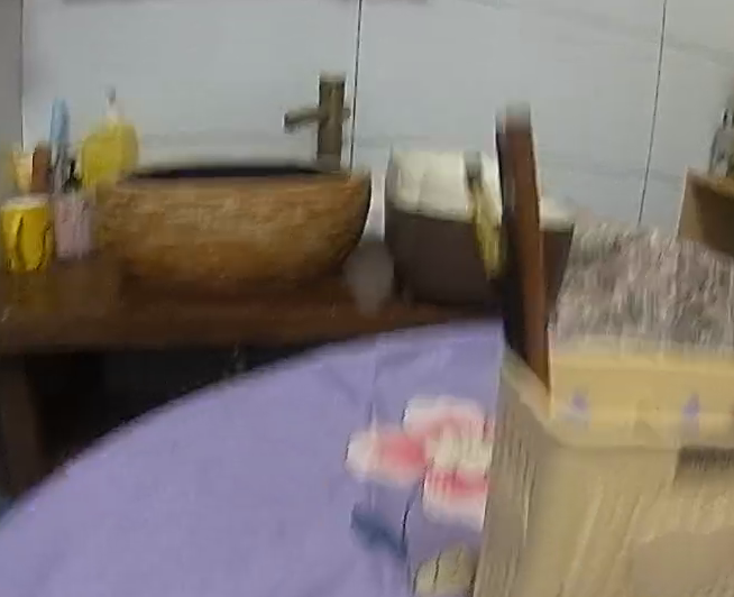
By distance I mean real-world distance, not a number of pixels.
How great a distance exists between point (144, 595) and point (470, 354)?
0.390 m

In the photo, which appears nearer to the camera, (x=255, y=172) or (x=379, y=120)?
(x=255, y=172)

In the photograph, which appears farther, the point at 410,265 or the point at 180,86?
the point at 180,86

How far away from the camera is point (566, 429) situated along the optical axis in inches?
8.10

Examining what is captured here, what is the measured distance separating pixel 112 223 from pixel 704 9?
120.3cm

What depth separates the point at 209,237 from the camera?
2.652 ft

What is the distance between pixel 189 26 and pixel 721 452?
1.140 meters

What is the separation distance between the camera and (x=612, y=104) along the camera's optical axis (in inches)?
50.16

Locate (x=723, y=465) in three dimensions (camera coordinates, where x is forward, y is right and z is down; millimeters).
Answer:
(216, 127, 52)

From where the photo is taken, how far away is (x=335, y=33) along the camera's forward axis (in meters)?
1.167

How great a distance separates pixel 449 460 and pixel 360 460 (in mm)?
63

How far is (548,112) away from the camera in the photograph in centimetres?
126.2

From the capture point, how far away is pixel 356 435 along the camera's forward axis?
19.61 inches

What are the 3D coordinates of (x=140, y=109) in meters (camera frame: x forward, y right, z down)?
(1.151, -0.386, -0.353)

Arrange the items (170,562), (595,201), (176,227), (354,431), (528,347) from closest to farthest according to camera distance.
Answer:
1. (528,347)
2. (170,562)
3. (354,431)
4. (176,227)
5. (595,201)

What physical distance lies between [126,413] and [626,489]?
1.029 metres

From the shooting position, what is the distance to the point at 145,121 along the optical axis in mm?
1157

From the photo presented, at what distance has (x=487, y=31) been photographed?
1.204 m

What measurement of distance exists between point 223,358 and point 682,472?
973 mm

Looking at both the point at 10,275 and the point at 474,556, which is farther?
the point at 10,275

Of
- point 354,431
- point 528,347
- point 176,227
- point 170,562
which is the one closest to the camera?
point 528,347

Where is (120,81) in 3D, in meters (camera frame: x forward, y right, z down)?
(1.131, -0.418, -0.406)

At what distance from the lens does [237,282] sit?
84.8cm
